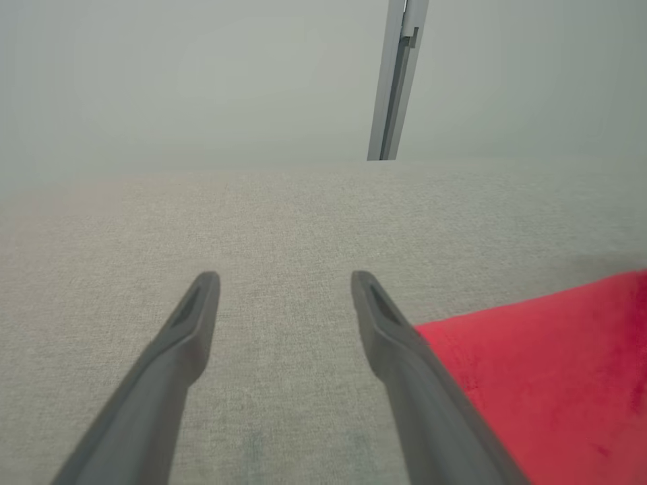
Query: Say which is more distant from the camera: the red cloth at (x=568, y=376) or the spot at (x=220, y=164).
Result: spot at (x=220, y=164)
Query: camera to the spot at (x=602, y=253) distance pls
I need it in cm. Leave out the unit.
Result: 27.7
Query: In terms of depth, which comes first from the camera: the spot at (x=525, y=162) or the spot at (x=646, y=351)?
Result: spot at (x=646, y=351)
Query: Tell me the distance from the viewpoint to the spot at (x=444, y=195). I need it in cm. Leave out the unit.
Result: 34.6
